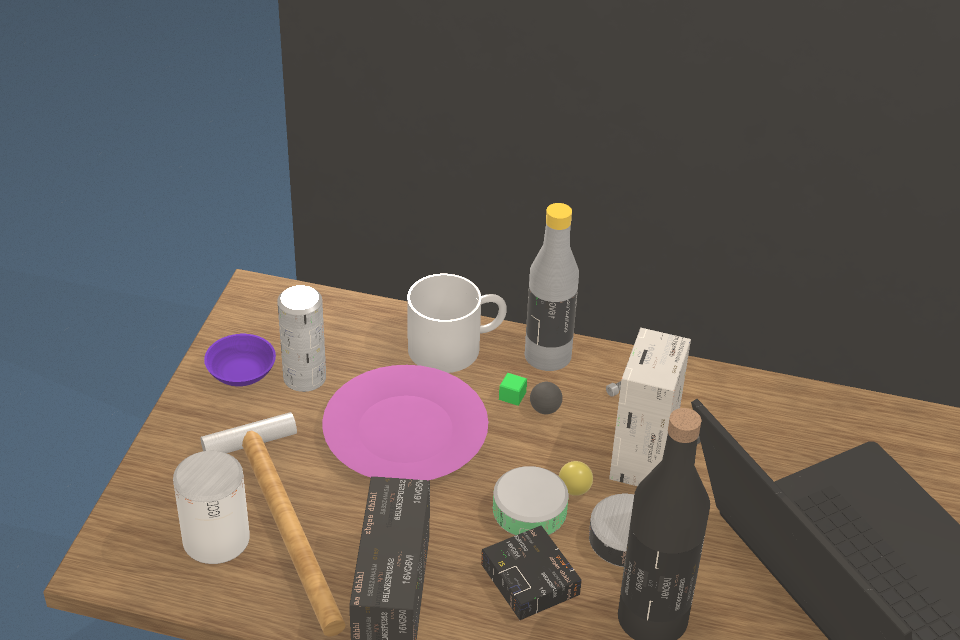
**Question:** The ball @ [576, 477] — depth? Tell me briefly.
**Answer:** Looks like 5.8ft.

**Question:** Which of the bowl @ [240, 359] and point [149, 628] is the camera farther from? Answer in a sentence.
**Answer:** The bowl @ [240, 359], it's more distant.

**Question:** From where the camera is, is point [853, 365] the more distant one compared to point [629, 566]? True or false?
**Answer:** true

